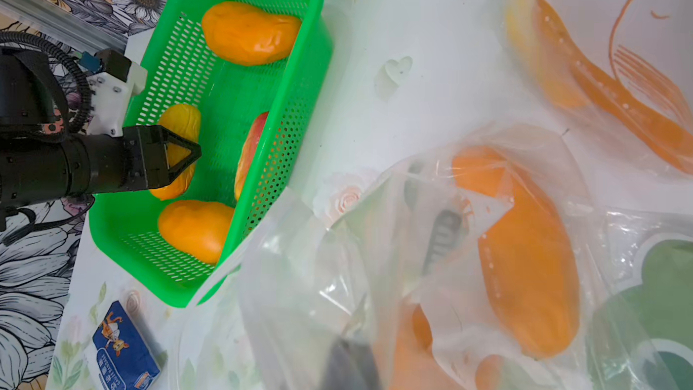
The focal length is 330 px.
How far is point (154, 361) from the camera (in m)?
0.426
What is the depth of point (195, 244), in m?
0.367
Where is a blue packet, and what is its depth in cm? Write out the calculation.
Pixel: (121, 362)
Endpoints: (95, 374), (154, 359)
Span in pixels = √((154 - 95)² + (374 - 359)²) = 61 px
Real span ≈ 8.1 cm
Depth = focal length · real span / span in pixels = 330 · 8.1 / 61 = 43.8 cm
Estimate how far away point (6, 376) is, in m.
0.525
